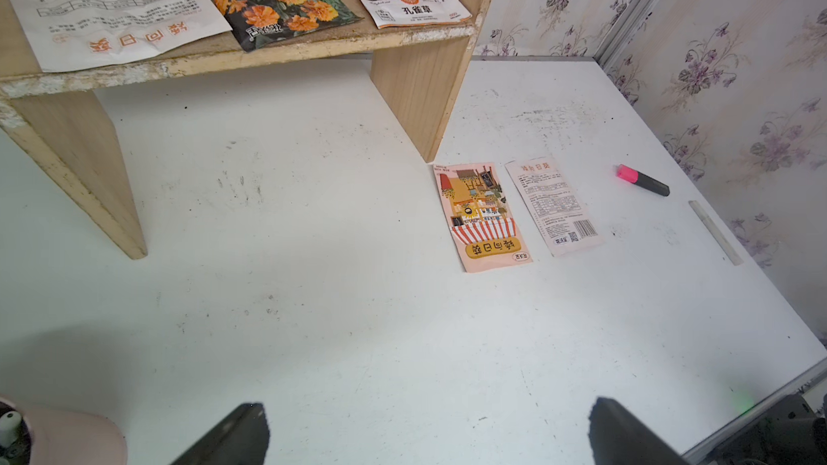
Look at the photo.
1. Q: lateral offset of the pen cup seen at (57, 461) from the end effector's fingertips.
Approximately 22.9 cm left.
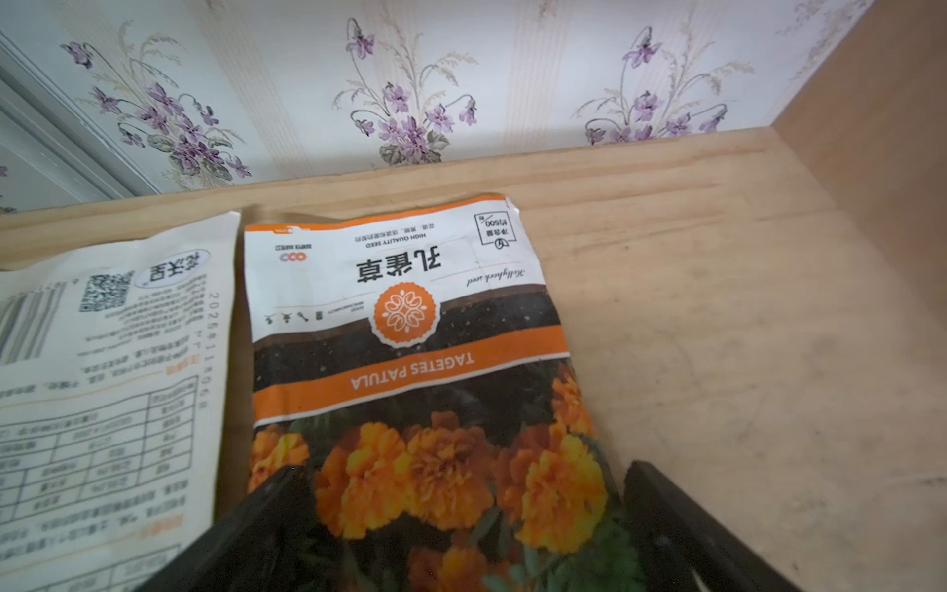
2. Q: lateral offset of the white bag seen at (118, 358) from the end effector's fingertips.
Approximately 11.6 cm left.
